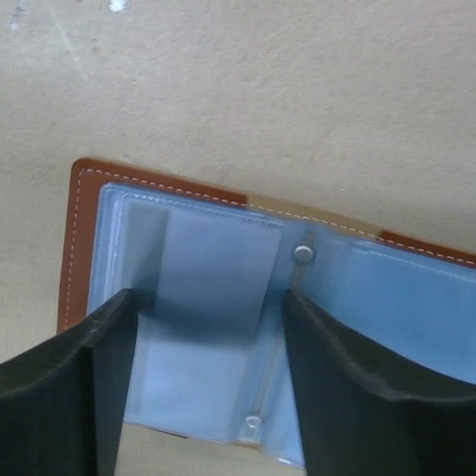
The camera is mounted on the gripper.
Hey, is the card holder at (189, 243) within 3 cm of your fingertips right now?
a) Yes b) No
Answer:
a) Yes
